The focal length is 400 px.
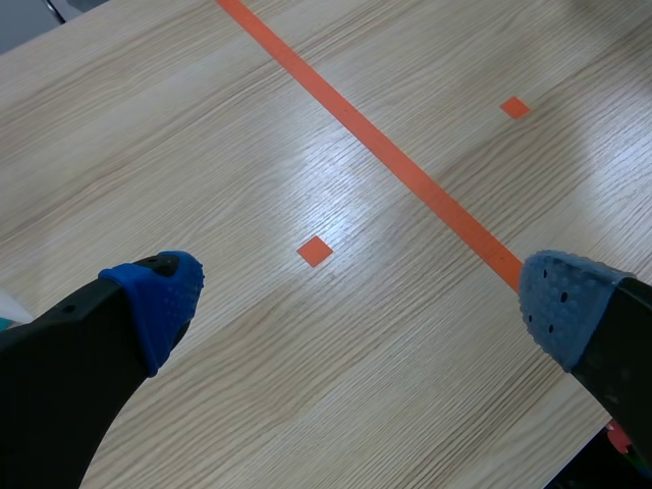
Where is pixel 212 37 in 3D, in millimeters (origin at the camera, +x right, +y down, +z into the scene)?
(-121, -223, 409)

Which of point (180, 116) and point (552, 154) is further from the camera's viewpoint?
point (180, 116)

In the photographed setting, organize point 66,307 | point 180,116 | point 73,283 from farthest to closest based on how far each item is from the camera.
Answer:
1. point 180,116
2. point 73,283
3. point 66,307

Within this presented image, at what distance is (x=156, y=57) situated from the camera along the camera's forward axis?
0.404m

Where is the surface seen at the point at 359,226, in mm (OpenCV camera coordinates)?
(23, -20, 312)

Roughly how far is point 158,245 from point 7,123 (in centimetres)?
22.0

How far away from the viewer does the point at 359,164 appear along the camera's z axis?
0.334 meters

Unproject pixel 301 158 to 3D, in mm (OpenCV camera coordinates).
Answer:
(-24, -81, 341)

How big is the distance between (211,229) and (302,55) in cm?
20.0

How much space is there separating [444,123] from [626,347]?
0.993 feet

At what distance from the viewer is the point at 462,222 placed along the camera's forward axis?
12.07 inches

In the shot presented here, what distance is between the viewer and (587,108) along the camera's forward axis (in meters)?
0.341

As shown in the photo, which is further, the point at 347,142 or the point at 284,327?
the point at 347,142

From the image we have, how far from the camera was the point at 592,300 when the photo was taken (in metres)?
0.081

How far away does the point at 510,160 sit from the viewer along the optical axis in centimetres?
32.6

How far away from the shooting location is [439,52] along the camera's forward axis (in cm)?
37.9

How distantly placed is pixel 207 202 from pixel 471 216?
0.212m

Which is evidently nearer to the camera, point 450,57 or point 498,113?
point 498,113

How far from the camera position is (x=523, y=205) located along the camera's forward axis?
309 millimetres

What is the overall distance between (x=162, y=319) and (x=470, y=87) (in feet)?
1.165

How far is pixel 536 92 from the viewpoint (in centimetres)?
35.2

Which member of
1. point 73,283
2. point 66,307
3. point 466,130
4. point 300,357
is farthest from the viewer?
point 466,130

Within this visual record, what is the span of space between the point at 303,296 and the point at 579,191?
23.0cm
